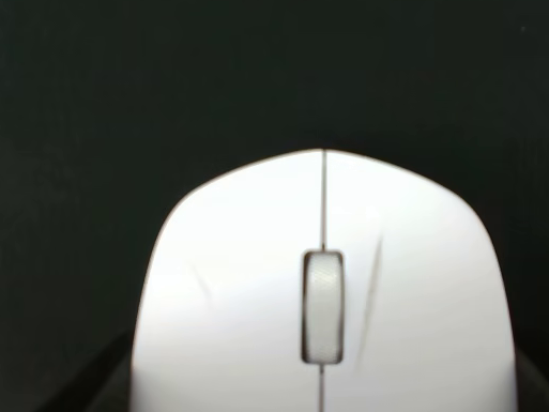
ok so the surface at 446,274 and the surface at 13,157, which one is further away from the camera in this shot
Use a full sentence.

In this photo, of the surface at 446,274 and the surface at 13,157, the more distant one is the surface at 13,157.

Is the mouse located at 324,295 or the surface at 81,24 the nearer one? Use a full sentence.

Comparing the mouse located at 324,295 with the surface at 81,24, the nearer to the camera is the mouse located at 324,295.

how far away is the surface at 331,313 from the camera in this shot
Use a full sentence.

The scene depth at the surface at 331,313 is 0.098 m.

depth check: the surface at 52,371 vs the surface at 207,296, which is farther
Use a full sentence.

Out of the surface at 52,371 and the surface at 207,296, the one further from the camera is the surface at 52,371.

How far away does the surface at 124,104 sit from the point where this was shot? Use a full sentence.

From the viewpoint of this photo, the surface at 124,104 is 0.126 m away.

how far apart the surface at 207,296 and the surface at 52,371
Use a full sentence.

The segment joining the surface at 207,296 and the surface at 52,371 has a length of 0.052 m.

